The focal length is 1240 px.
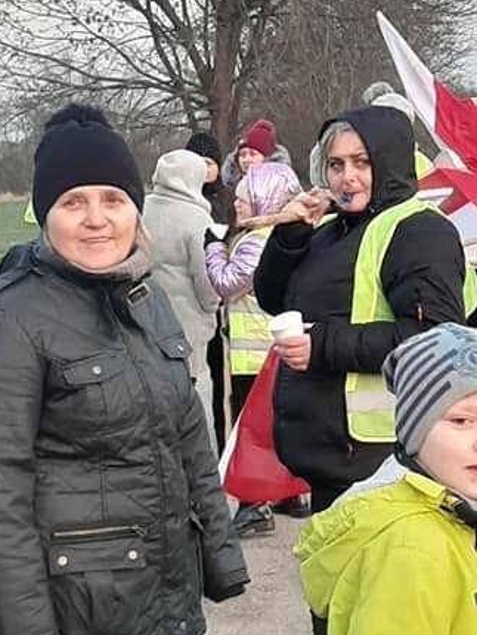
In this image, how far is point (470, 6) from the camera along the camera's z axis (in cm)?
1974

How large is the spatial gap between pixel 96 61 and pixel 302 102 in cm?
377

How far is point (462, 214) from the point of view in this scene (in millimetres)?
4730

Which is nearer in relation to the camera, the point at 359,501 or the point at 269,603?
the point at 359,501

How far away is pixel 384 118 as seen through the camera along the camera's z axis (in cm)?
344

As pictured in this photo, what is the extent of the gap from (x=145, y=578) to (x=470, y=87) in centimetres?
2375

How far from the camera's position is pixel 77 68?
2004 cm

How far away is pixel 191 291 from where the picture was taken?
253 inches

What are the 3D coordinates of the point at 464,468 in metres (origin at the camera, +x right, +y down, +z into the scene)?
(0.42, 0.28, 2.30)

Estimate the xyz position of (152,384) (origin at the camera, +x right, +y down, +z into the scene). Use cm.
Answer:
(-18, 14, 270)

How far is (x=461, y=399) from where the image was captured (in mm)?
2302

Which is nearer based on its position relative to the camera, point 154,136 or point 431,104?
point 431,104

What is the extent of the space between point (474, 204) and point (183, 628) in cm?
253

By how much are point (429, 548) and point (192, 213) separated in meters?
4.37

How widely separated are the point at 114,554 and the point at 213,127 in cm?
1759

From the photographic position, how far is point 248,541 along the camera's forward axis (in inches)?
239

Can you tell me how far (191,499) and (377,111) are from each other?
4.14ft

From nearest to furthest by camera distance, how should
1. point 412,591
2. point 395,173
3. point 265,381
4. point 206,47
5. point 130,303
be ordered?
point 412,591 < point 130,303 < point 395,173 < point 265,381 < point 206,47

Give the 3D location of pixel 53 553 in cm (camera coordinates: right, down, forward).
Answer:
(-37, 48, 257)

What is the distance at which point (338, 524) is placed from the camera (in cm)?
236

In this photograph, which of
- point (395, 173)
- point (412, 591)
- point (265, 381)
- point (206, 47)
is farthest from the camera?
point (206, 47)

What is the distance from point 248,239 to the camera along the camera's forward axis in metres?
5.77

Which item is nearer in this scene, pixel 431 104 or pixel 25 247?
pixel 25 247
